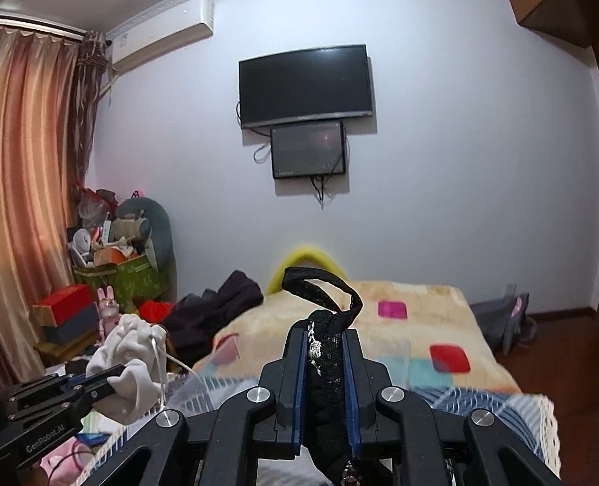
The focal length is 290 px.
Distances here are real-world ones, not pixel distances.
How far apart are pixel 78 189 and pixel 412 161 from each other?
222.6 centimetres

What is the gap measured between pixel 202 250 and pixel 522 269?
2044mm

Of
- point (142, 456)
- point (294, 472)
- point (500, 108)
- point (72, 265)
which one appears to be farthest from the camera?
point (72, 265)

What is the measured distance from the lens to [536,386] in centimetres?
94.4

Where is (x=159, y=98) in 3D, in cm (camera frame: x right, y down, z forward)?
(-96.2, -100.1, 166.9)

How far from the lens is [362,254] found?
1626 mm

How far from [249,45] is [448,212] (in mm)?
1549

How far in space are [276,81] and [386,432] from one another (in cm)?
168.3

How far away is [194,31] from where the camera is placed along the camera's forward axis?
145.2 centimetres

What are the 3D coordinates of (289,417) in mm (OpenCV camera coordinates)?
(-3, 47, 70)

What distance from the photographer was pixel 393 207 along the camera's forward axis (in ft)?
5.038

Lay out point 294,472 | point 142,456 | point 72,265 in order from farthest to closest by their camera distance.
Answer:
point 72,265 > point 294,472 > point 142,456

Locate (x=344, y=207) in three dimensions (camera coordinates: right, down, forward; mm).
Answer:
(246, -197, 1592)

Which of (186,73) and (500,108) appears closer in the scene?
(500,108)

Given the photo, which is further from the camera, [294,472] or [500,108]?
[500,108]

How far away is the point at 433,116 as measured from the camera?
1.379 meters

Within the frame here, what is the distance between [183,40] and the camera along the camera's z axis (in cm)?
151.8

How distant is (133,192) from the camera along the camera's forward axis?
184.3 cm

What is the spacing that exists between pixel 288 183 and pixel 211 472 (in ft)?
5.330

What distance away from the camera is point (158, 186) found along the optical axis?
1792mm

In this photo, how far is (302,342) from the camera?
10.7 cm

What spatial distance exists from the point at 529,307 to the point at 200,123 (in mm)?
2433

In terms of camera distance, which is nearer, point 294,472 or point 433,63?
point 294,472
